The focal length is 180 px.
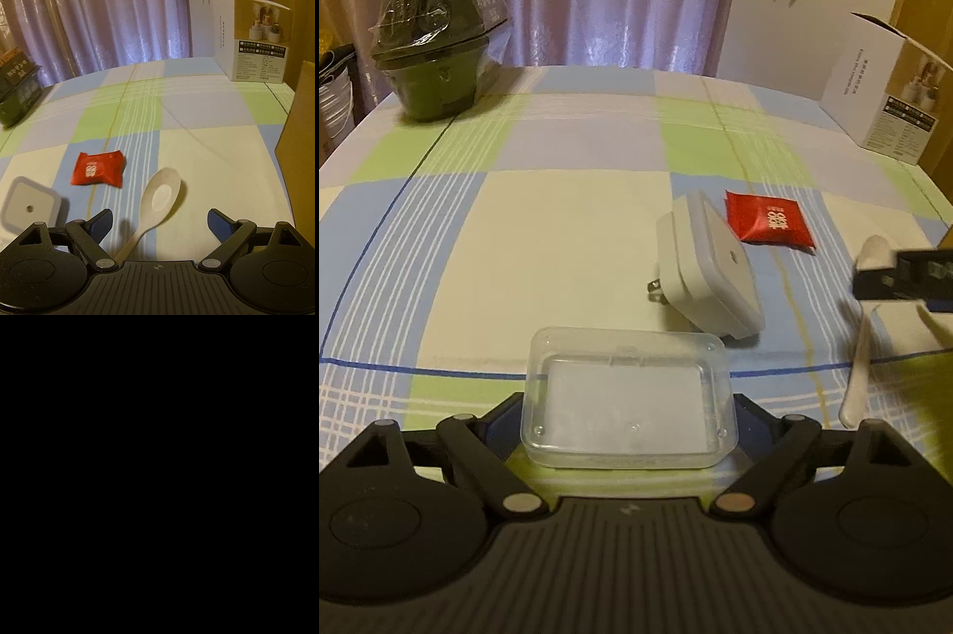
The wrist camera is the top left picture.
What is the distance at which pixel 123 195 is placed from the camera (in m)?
0.20

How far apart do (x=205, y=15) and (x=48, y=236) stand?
944 millimetres

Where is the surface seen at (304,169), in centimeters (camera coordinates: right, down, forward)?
(13.9, 0.8, 13.1)

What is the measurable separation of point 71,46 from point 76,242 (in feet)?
4.51

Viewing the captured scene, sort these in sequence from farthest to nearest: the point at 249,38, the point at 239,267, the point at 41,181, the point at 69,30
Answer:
the point at 69,30 → the point at 249,38 → the point at 41,181 → the point at 239,267

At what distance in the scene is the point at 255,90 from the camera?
0.30 m

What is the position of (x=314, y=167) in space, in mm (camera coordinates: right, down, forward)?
(136, 6, 114)

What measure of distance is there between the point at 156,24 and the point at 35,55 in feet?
2.98

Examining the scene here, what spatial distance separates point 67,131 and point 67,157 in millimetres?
64

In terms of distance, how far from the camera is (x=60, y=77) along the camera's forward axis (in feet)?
3.78

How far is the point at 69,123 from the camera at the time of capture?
0.30 meters

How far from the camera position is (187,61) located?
411 mm

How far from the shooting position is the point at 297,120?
141 mm

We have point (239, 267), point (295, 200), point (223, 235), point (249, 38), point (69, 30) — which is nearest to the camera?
point (239, 267)

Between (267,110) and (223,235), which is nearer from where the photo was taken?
(223,235)

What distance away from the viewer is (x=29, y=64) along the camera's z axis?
35.1 centimetres

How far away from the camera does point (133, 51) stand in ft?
3.79

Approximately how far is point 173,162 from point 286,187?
5.50 inches

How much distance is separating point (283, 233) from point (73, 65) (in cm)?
144.2

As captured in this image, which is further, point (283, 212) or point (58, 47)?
point (58, 47)

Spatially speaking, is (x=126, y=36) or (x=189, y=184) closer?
(x=189, y=184)

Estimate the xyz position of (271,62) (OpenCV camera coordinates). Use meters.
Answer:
(0.231, -0.196, 0.282)

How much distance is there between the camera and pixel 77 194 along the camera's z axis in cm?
20.4
